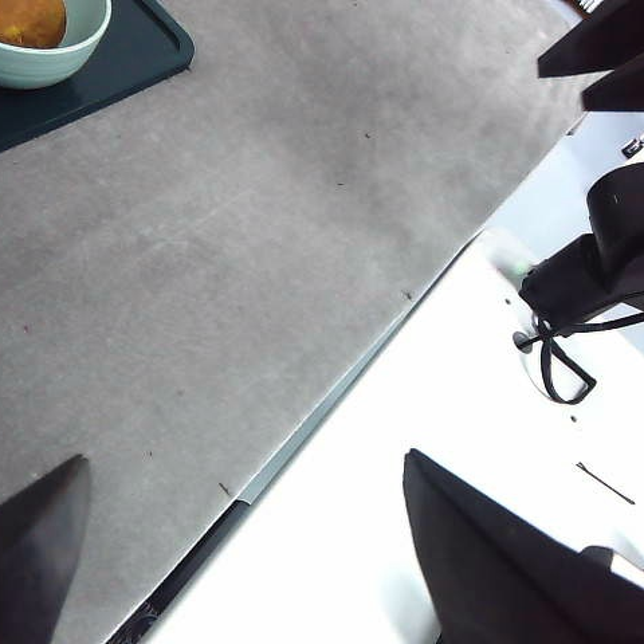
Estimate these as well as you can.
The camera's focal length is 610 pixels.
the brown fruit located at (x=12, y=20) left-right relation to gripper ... left
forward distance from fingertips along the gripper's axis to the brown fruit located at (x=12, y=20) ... 30.2 centimeters
